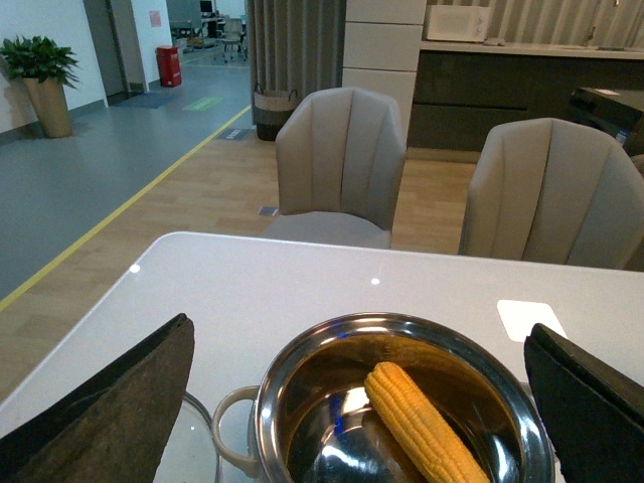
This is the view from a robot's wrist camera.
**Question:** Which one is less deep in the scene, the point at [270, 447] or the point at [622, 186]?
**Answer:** point at [270, 447]

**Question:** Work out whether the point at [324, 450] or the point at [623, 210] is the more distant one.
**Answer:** point at [623, 210]

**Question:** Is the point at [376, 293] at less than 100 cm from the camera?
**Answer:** yes

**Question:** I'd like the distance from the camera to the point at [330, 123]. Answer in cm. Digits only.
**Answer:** 149.7

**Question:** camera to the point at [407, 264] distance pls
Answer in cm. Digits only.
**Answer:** 78.0

